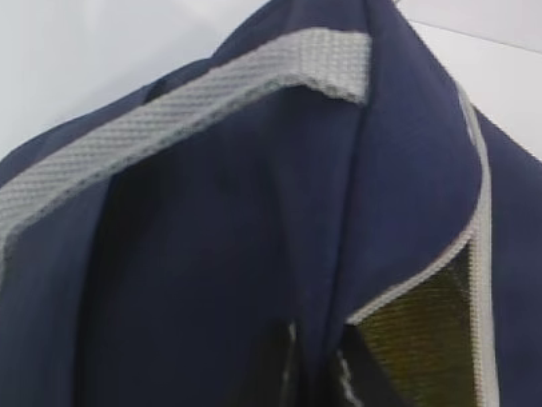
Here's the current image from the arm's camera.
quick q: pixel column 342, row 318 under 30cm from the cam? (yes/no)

Yes

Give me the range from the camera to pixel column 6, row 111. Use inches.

Roughly 13.3in.

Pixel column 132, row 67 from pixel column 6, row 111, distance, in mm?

Close to 77mm.

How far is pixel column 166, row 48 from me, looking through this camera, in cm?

Somewhere near 40.0cm.

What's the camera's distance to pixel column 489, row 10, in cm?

Its depth is about 51.3cm.

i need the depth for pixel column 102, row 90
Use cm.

Maybe 36.8cm.

